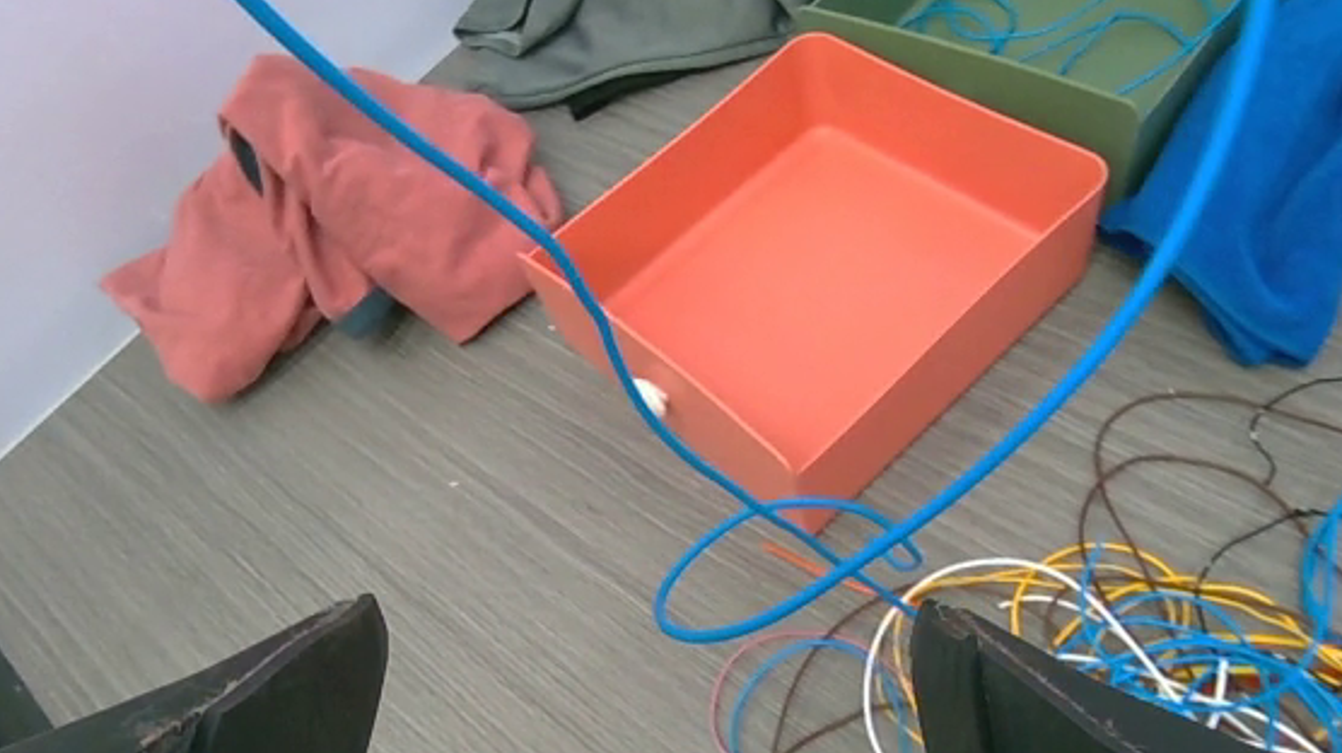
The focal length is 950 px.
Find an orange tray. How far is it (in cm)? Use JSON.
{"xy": [841, 247], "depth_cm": 47.8}
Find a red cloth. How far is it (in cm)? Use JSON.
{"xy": [353, 216], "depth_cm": 47.4}
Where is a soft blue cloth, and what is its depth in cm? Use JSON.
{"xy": [1328, 170], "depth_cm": 36.8}
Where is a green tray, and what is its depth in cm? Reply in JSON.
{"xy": [1002, 83], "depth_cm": 42.9}
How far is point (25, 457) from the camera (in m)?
0.559
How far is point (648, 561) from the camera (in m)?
0.424
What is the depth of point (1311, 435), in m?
0.377
